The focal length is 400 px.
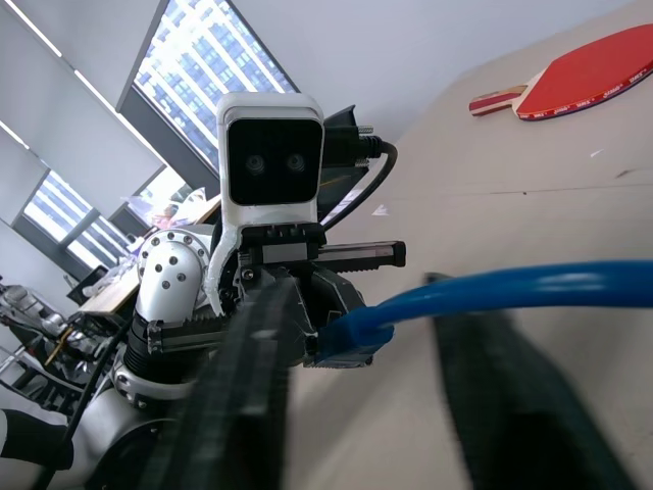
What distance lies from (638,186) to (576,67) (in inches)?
9.52

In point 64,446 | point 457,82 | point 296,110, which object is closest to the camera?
point 296,110

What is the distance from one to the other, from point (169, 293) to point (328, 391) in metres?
0.163

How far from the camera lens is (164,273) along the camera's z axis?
0.265 metres

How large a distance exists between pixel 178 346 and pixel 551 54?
62.2 centimetres

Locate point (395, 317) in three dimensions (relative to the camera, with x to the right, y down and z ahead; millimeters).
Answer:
(14, 14, 76)

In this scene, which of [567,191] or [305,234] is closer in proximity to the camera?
[305,234]

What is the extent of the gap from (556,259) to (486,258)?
5.8cm

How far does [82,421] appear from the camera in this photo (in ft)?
0.918

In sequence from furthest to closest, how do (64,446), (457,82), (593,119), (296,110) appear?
(457,82)
(593,119)
(64,446)
(296,110)

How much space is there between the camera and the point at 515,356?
6.0 centimetres

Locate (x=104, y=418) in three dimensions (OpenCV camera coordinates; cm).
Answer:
(-15.0, 12.0, 27.6)

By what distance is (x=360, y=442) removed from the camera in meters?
0.283

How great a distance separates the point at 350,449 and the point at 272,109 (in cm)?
23.7

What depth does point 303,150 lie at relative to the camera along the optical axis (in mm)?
181

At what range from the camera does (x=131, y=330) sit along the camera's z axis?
0.289m

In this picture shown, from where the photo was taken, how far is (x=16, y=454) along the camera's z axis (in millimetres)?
247

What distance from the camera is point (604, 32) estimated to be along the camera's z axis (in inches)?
19.77

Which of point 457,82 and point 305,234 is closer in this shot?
point 305,234

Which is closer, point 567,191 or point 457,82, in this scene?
point 567,191

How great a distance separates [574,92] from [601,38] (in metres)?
0.145

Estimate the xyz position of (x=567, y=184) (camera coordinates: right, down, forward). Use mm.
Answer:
(208, -51, 337)

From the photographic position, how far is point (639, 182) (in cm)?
28.7
